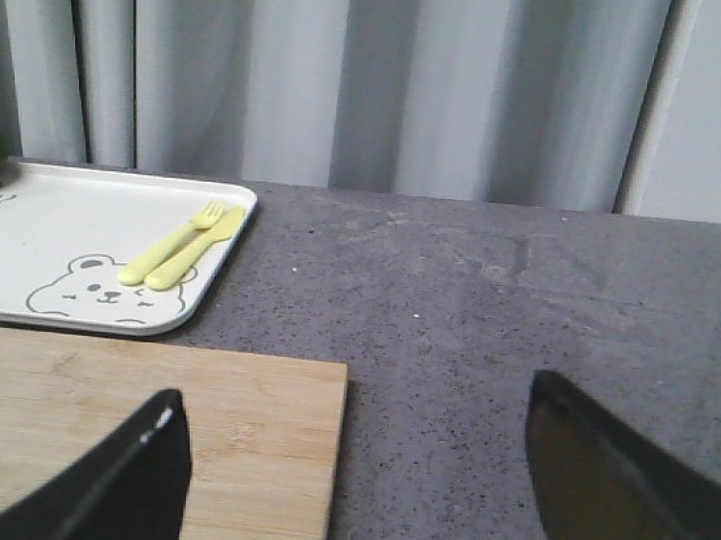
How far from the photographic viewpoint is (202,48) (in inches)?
27.60

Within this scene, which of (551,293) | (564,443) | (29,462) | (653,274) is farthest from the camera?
(653,274)

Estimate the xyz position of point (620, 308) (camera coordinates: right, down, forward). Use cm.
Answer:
(21.4, 3.2, 54.3)

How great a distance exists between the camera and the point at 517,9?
644mm

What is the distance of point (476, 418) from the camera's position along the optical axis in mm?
412

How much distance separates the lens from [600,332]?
511 millimetres

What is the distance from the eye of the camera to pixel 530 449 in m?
0.115

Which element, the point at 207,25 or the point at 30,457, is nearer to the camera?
the point at 30,457

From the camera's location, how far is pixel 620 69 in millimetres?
666

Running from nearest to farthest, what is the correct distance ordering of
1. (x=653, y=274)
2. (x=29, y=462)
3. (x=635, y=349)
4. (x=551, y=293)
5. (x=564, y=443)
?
(x=564, y=443) < (x=29, y=462) < (x=635, y=349) < (x=551, y=293) < (x=653, y=274)

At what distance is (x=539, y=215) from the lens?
70.5 centimetres

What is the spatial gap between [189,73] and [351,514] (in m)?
0.536

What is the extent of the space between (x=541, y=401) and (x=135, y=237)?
529 mm

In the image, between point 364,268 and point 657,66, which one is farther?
point 657,66

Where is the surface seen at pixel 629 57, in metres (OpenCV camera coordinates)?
(0.271, -0.215, 0.659)

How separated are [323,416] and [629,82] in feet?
1.646

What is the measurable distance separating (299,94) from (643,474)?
26.67 inches

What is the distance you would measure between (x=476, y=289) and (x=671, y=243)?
0.246 meters

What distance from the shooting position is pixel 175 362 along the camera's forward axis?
0.408m

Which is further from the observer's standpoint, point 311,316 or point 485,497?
point 311,316

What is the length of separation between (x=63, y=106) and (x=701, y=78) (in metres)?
0.666

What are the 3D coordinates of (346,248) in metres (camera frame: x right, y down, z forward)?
(-0.014, -0.020, 0.604)

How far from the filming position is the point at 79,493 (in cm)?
8.0
